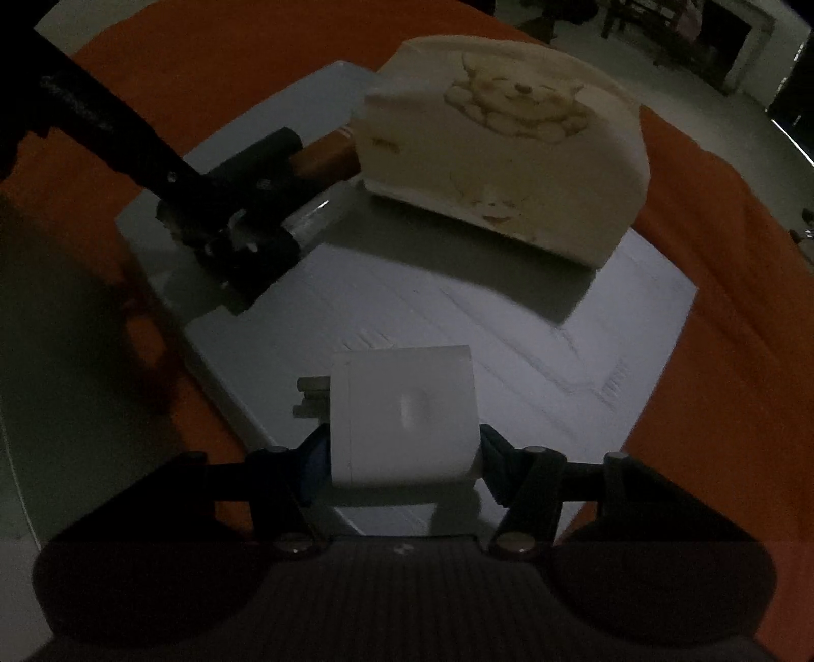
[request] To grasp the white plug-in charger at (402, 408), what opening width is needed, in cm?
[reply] 5.1 centimeters
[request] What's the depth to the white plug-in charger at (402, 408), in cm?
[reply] 13.0 centimeters
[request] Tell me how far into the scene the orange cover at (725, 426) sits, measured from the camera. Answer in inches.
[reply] 6.9 inches
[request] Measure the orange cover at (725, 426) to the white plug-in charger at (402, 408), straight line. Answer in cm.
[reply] 21.3 centimeters
